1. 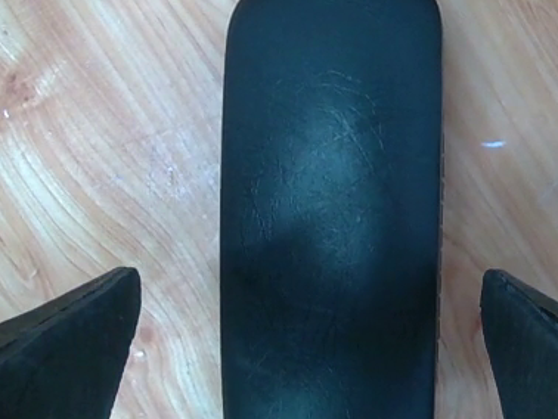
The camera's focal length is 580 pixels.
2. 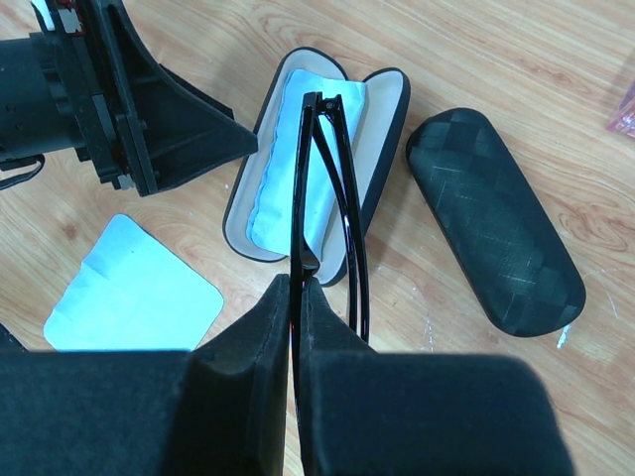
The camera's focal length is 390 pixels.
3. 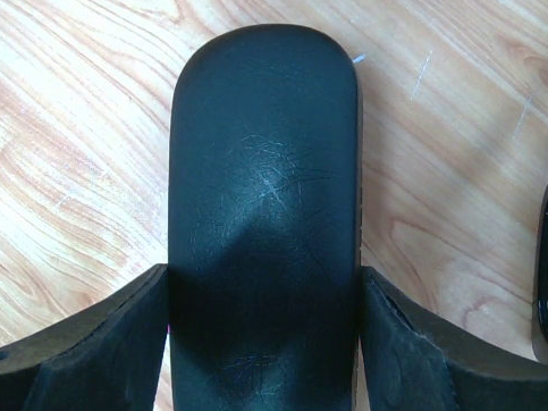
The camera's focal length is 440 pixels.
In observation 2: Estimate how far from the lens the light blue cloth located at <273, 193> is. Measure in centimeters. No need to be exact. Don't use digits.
thirty centimetres
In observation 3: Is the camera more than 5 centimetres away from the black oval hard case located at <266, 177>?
yes
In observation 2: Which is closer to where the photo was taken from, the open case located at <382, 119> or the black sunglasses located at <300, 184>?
the black sunglasses
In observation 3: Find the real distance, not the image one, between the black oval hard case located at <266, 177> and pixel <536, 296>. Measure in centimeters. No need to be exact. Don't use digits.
ten centimetres
